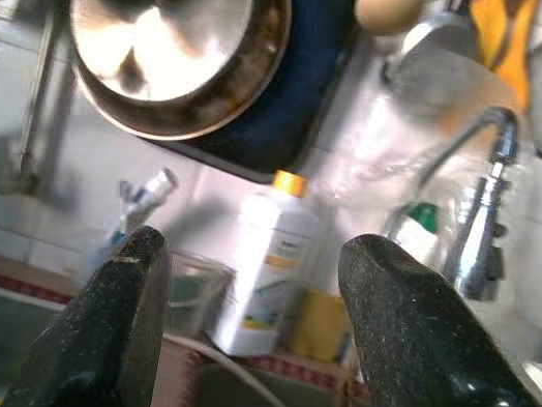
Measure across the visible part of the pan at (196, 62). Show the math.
Actual size ≈ 24.0 cm
Opposite edges: (78, 62), (279, 62)
Size in pixels = 279 - 78 = 201 px
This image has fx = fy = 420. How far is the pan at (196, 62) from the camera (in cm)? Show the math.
Depth = focal length * actual size / size in pixels = 420 * 24.0 / 201 = 50.1 cm
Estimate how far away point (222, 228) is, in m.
0.585
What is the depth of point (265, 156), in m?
0.530
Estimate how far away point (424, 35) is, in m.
0.470
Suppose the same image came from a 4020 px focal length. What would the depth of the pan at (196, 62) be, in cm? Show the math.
Depth = focal length * actual size / size in pixels = 4020 * 24.0 / 201 = 480.0 cm
